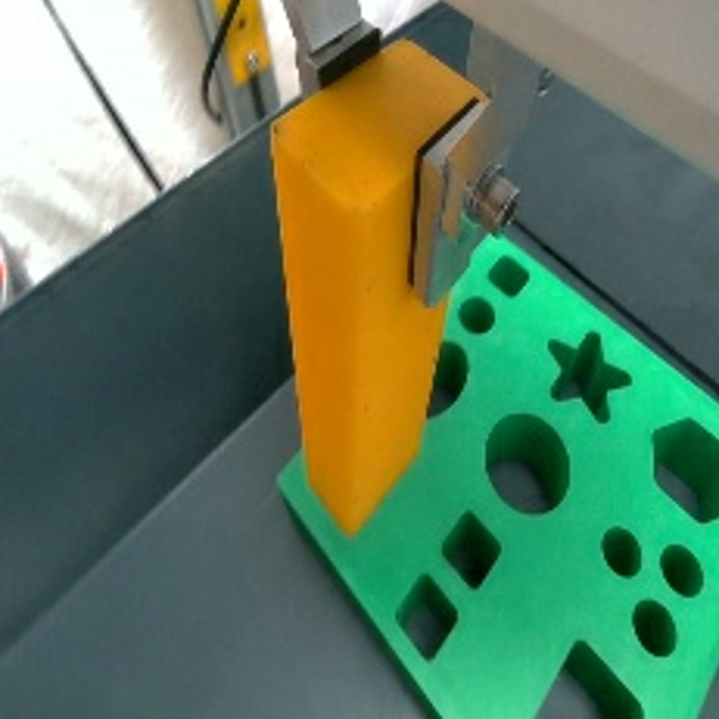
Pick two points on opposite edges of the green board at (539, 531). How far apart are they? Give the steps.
Physical span ~ 22.8 cm
Endpoints: (416, 684), (670, 370)
Apparent span = sqrt((670 - 416)**2 + (684 - 370)**2) = 404 px
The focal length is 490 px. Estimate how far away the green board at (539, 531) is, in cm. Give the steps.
Depth = focal length * physical span / apparent span = 490 * 22.8 / 404 = 27.7 cm
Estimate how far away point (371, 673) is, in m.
0.301
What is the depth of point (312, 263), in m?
0.134
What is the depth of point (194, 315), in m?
0.335
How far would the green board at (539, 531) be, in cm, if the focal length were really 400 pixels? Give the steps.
Depth = focal length * physical span / apparent span = 400 * 22.8 / 404 = 22.6 cm
